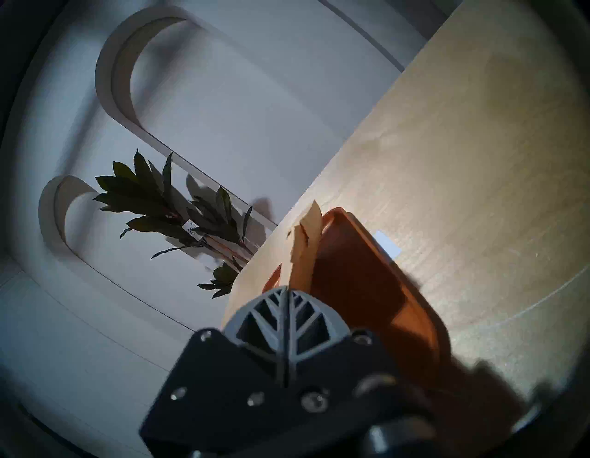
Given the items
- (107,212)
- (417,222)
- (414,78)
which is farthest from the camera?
(107,212)

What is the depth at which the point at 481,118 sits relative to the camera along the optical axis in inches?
6.29

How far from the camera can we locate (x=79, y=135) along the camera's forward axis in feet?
3.918

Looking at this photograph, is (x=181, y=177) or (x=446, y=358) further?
(x=181, y=177)

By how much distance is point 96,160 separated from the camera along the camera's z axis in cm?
125.9

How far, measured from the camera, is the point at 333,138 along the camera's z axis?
1.480 meters

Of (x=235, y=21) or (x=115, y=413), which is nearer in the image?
(x=235, y=21)

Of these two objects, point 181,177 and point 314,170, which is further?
point 314,170

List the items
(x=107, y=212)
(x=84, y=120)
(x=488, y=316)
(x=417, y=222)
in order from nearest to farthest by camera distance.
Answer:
(x=488, y=316), (x=417, y=222), (x=84, y=120), (x=107, y=212)

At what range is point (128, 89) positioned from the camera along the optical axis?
1.308m

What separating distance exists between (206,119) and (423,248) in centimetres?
159.9

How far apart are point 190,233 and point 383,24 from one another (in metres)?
1.841

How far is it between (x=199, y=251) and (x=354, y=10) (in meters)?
1.945

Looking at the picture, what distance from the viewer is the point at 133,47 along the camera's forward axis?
1210 millimetres

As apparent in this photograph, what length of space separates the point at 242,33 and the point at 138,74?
78.3 centimetres

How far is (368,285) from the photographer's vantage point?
0.549 feet

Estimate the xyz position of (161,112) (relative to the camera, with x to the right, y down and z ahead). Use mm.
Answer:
(-871, -771, 1378)

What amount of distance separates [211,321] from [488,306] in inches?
83.85

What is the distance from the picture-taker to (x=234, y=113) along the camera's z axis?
1.410 meters

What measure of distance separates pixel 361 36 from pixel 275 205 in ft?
3.915

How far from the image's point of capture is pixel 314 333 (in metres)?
0.090

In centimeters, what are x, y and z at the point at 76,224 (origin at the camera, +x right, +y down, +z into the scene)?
(-173.9, -2.2, 154.4)

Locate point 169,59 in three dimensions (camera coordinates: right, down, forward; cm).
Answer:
(-79.2, -110.0, 126.6)
